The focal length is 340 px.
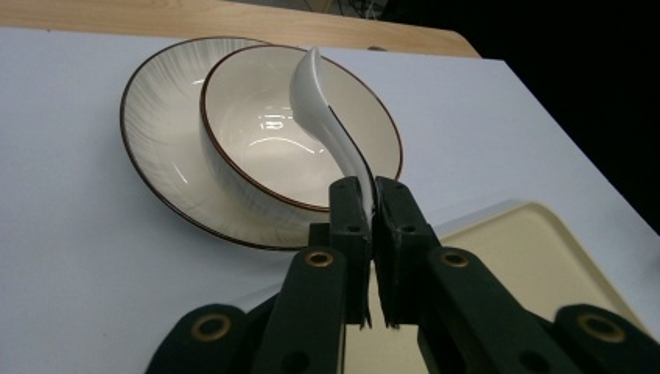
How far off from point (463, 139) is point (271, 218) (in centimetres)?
28.5

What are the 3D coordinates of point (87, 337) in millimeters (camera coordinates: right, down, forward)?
(-108, 68, 150)

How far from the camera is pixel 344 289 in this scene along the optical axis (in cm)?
6.3

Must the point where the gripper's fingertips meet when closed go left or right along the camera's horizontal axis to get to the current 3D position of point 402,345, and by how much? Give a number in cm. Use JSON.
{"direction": "right", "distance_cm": 3.5}

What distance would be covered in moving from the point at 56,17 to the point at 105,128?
0.436 feet

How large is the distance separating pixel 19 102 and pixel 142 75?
0.240 ft

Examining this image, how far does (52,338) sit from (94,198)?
0.072 metres

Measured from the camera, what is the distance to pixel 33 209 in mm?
171

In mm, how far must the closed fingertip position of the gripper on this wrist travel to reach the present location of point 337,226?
32

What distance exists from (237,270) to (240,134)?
84mm

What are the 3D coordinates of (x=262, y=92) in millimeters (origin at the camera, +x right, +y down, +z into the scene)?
(-41, -59, 211)

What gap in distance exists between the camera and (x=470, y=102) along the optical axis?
1.429ft

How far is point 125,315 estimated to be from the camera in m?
0.161

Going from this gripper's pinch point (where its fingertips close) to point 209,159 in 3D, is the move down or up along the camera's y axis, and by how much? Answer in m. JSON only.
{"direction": "up", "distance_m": 0.019}

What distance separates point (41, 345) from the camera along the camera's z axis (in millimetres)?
143

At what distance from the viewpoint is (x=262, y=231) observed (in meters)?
0.183

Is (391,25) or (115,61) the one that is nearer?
(115,61)

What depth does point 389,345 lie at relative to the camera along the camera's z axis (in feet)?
0.668

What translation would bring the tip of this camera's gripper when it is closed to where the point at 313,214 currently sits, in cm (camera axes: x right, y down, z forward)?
(-1.7, 0.6, 4.1)

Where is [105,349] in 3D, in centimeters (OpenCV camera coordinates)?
(-10.1, 7.4, 15.1)

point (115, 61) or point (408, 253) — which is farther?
point (115, 61)

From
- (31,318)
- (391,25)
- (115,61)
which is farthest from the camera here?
(391,25)

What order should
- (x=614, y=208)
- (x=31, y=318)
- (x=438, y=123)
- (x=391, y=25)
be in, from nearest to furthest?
(x=31, y=318) < (x=438, y=123) < (x=614, y=208) < (x=391, y=25)

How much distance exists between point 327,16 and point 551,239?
377 millimetres

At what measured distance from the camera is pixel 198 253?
0.626ft

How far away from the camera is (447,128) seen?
14.74 inches

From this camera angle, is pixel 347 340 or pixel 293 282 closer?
pixel 293 282
